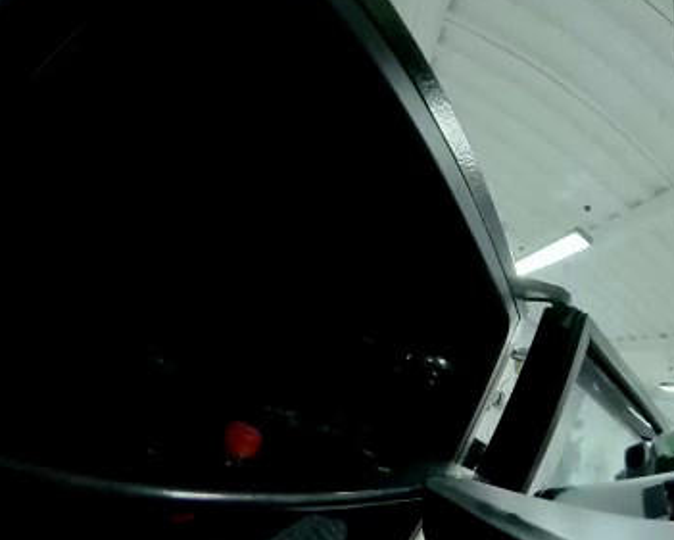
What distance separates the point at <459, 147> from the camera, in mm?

139 mm

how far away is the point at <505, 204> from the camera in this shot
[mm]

2440 mm

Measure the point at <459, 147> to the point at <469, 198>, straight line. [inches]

1.1 in

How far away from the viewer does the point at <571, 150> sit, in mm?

1616 mm

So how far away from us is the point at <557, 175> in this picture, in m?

1.841 m

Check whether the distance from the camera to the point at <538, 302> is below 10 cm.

no

